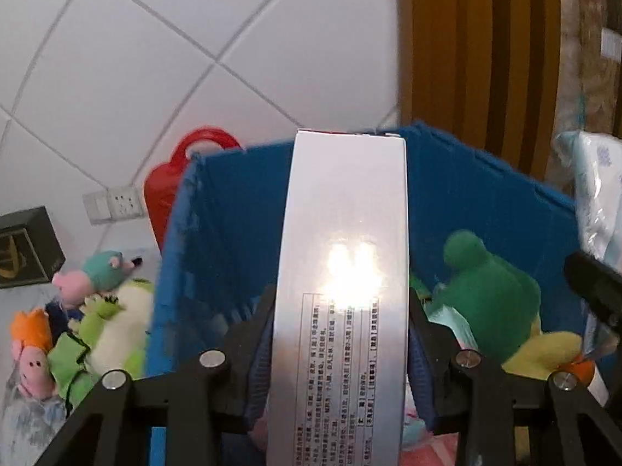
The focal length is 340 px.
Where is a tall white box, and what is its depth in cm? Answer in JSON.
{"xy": [344, 321], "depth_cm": 9.6}
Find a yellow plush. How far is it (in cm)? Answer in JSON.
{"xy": [551, 351], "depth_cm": 19.6}
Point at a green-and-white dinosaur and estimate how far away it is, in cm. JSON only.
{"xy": [114, 332], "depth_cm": 39.9}
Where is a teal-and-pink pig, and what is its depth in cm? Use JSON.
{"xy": [92, 277], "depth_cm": 56.5}
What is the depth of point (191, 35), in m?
0.62
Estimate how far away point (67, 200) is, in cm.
66.9
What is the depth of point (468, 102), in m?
0.71
